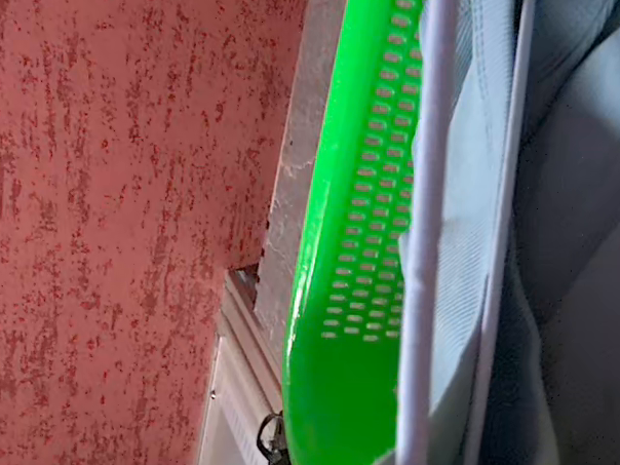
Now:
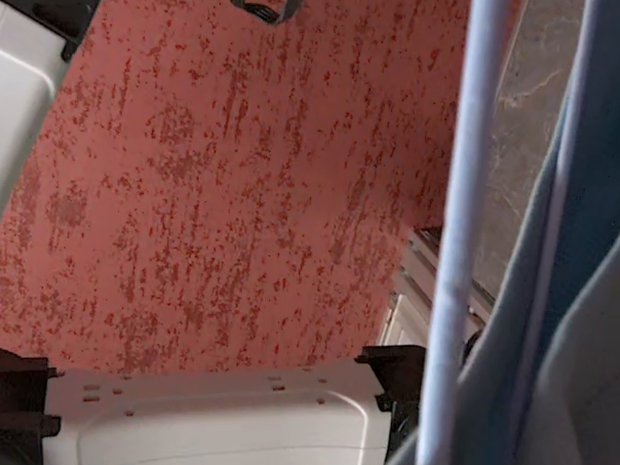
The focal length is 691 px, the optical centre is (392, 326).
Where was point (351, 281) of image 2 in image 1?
[170, 328]
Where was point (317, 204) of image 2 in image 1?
[119, 264]
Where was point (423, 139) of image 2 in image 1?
[223, 187]
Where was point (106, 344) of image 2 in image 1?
out of view
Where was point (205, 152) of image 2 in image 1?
out of view
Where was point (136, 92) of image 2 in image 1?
out of view
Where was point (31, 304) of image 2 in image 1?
out of view
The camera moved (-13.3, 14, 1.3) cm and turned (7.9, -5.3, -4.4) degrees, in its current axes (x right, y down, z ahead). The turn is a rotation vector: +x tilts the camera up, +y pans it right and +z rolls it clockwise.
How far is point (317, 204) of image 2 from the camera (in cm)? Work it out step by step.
Same point in image 1: (119, 264)
Lens distortion: small, but non-square pixels can throw off triangulation
Estimated depth ≈ 72.2 cm
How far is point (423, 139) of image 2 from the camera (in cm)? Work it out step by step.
Same point in image 1: (223, 187)
Lens distortion: small, but non-square pixels can throw off triangulation
Estimated depth ≈ 72.9 cm
